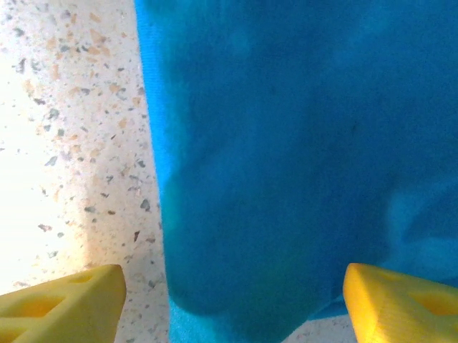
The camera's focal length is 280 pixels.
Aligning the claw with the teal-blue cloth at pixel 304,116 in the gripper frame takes 2.2 centimeters right and 4.9 centimeters up.
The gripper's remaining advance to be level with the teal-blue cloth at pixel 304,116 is 2.0 centimeters.
